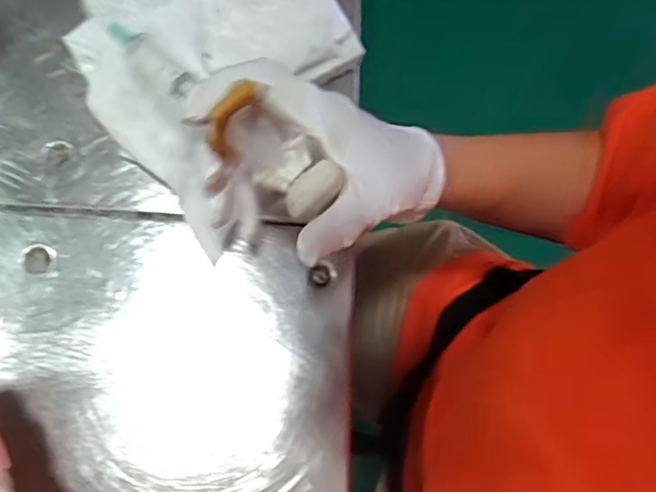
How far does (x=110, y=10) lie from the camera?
0.386m

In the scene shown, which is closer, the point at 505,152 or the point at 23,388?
the point at 23,388

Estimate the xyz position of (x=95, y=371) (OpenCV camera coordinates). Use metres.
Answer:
(-0.143, 0.077, 0.347)

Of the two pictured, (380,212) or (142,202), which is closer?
(380,212)

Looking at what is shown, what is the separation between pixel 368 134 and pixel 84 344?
0.212 m

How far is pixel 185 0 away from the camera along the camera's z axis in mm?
382

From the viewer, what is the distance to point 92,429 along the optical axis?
0.339 metres

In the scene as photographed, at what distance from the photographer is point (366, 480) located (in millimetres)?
528

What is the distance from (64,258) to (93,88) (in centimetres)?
11.0

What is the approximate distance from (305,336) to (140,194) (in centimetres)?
14.3

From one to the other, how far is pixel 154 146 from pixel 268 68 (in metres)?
0.115

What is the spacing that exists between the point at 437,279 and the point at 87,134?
1.081 feet

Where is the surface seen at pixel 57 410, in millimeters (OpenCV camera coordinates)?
(-163, 99, 338)

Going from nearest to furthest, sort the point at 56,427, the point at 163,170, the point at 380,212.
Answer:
the point at 380,212 < the point at 56,427 < the point at 163,170

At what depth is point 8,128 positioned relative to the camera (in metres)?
0.381

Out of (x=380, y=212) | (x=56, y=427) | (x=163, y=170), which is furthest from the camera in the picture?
(x=163, y=170)

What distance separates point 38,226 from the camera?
0.362 m

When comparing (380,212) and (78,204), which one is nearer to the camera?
(380,212)

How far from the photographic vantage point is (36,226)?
36.2 centimetres

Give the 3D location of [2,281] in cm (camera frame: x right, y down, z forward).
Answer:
(-20.4, 2.2, 35.0)

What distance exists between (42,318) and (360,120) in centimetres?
22.7

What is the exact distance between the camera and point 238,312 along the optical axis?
383mm

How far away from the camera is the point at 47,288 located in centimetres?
35.3
